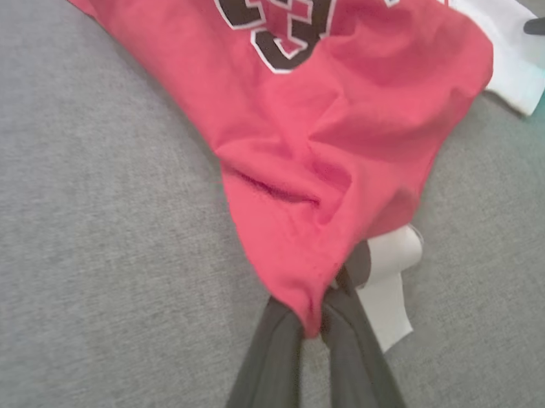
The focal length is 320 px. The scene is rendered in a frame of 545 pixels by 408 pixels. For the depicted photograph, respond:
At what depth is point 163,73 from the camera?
0.159 meters

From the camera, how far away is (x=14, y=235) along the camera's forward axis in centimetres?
13.4

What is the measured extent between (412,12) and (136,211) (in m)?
0.178

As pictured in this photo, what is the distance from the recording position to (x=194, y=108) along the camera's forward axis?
0.495ft

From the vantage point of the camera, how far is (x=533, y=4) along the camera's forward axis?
1.269ft

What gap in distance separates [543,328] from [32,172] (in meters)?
0.266

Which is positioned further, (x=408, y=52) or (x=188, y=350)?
(x=408, y=52)

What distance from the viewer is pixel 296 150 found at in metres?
0.147

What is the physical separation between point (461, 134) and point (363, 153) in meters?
0.095

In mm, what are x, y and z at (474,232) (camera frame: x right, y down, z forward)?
(115, 16, 167)

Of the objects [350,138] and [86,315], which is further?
[350,138]

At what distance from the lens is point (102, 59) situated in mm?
189

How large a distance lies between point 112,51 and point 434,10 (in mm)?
189

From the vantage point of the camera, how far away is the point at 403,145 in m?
0.169

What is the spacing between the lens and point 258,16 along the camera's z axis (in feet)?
0.672

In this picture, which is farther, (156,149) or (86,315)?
(156,149)

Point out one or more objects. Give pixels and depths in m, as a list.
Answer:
- white sleeve [513, 46]: 0.248 m

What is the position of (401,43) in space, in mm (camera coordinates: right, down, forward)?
(75, -94, 179)
